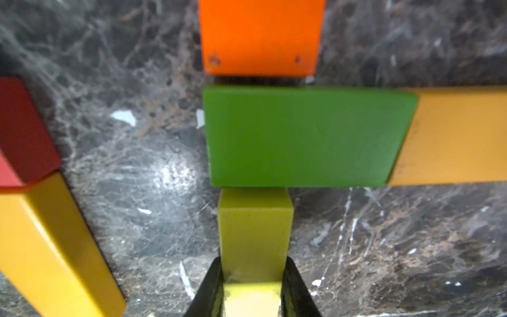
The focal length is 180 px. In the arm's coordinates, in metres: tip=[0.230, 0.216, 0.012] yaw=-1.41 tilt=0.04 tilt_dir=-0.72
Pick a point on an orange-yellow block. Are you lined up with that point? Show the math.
Orange-yellow block: at (452, 135)
Spot straight below the gripper: (252, 262)
Gap right in the picture ≈ 0.062 m
Gap up in the picture ≈ 0.070 m
Picture right, in the arm's axes = (cos(yaw), sin(yaw)) = (cos(-1.41), sin(-1.41)) = (0.160, -0.987)
Picture up, in the arm's axes = (-sin(yaw), cos(yaw)) = (0.987, 0.160)
Move = gap right · picture right + gap up · picture up = 0.062 · (0.160, -0.987) + 0.070 · (0.987, 0.160) = (0.079, -0.050) m
Goal = tip + move = (0.230, 0.216) + (0.079, -0.050) = (0.309, 0.166) m
Distance to move = √(0.079² + (-0.050)²) = 0.093 m
Lined up (within 0.02 m)? 0.093 ≥ 0.02, so no
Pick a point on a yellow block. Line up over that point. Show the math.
Yellow block: at (255, 232)
Spot straight below the gripper: (252, 262)
Gap right in the picture ≈ 0.000 m
Gap up in the picture ≈ 0.033 m
Picture right, in the arm's axes = (cos(yaw), sin(yaw)) = (cos(-1.41), sin(-1.41)) = (0.160, -0.987)
Picture up, in the arm's axes = (-sin(yaw), cos(yaw)) = (0.987, 0.160)
Move = gap right · picture right + gap up · picture up = 0.000 · (0.160, -0.987) + 0.033 · (0.987, 0.160) = (0.033, 0.005) m
Goal = tip + move = (0.230, 0.216) + (0.033, 0.005) = (0.263, 0.221) m
Distance to move = √(0.033² + 0.005²) = 0.033 m
Lined up before the move (within 0.02 m)? 0.033 ≥ 0.02, so no
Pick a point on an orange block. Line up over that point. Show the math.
Orange block: at (261, 36)
Spot straight below the gripper: (252, 262)
Gap right in the picture ≈ 0.001 m
Gap up in the picture ≈ 0.093 m
Picture right, in the arm's axes = (cos(yaw), sin(yaw)) = (cos(-1.41), sin(-1.41)) = (0.160, -0.987)
Picture up, in the arm's axes = (-sin(yaw), cos(yaw)) = (0.987, 0.160)
Move = gap right · picture right + gap up · picture up = 0.001 · (0.160, -0.987) + 0.093 · (0.987, 0.160) = (0.092, 0.014) m
Goal = tip + move = (0.230, 0.216) + (0.092, 0.014) = (0.322, 0.230) m
Distance to move = √(0.092² + 0.014²) = 0.093 m
Lined up before the move (within 0.02 m)? 0.093 ≥ 0.02, so no
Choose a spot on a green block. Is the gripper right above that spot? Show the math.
Green block: at (302, 138)
Spot straight below the gripper: (252, 262)
Gap right in the picture ≈ 0.014 m
Gap up in the picture ≈ 0.070 m
Picture right, in the arm's axes = (cos(yaw), sin(yaw)) = (cos(-1.41), sin(-1.41)) = (0.160, -0.987)
Picture up, in the arm's axes = (-sin(yaw), cos(yaw)) = (0.987, 0.160)
Move = gap right · picture right + gap up · picture up = 0.014 · (0.160, -0.987) + 0.070 · (0.987, 0.160) = (0.071, -0.003) m
Goal = tip + move = (0.230, 0.216) + (0.071, -0.003) = (0.301, 0.213) m
Distance to move = √(0.071² + (-0.003)²) = 0.071 m
Lined up (within 0.02 m)? 0.071 ≥ 0.02, so no
